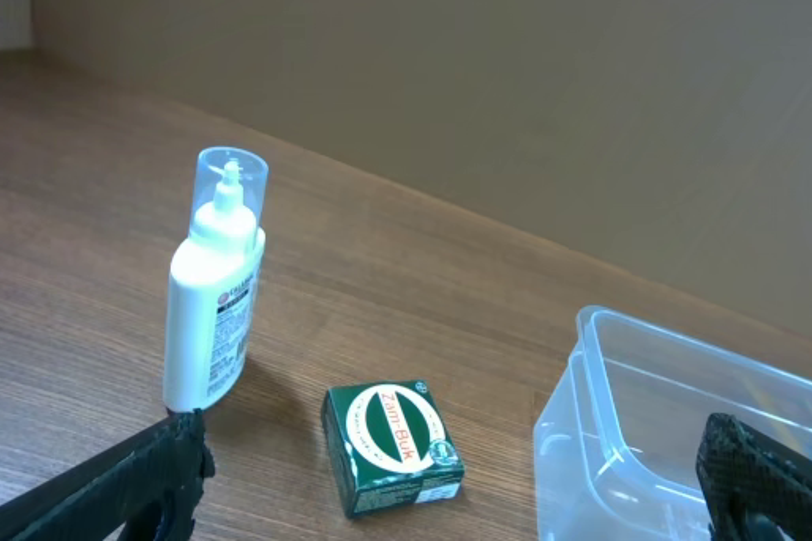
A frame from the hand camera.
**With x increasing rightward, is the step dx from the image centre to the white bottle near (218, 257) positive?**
no

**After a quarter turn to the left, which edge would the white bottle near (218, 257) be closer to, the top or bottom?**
bottom

